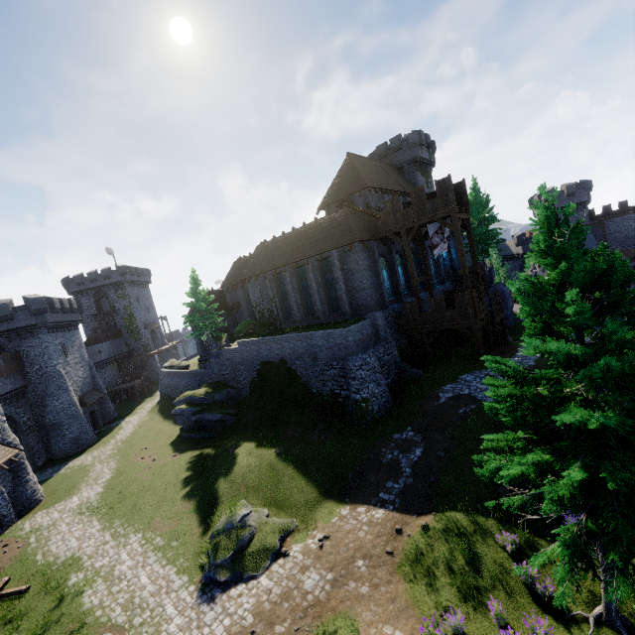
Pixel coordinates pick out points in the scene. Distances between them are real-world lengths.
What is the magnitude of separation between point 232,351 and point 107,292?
42.7 meters

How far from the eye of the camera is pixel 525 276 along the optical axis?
7387 millimetres

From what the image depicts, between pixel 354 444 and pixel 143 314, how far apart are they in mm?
58816

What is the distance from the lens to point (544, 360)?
22.4 metres

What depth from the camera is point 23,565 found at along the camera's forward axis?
1764 cm

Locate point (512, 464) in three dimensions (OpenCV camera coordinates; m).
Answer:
(4.99, 3.77, 8.13)

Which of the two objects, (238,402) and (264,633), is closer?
(264,633)

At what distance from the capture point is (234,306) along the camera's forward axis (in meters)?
42.2

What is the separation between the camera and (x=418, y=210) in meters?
23.4

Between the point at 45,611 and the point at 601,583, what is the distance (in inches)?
843

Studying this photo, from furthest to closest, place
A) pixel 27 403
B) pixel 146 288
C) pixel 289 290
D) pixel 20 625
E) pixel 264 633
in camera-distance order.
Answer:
pixel 146 288 → pixel 27 403 → pixel 289 290 → pixel 20 625 → pixel 264 633

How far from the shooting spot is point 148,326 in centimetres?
6356

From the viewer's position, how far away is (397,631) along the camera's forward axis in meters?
9.65

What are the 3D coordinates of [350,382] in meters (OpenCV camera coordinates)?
(2.27, 4.43, 21.66)

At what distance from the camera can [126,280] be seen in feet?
196

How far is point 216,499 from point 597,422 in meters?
19.7

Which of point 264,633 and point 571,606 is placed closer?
point 571,606

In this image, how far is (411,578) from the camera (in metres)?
11.3

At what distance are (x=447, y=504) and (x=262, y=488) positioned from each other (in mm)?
10618

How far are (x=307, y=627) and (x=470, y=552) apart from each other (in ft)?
20.3

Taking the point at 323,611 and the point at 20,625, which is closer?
the point at 323,611

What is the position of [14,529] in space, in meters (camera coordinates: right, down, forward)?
(-20.76, 14.51, 21.75)

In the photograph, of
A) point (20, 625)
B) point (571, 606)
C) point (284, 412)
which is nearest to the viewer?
point (571, 606)
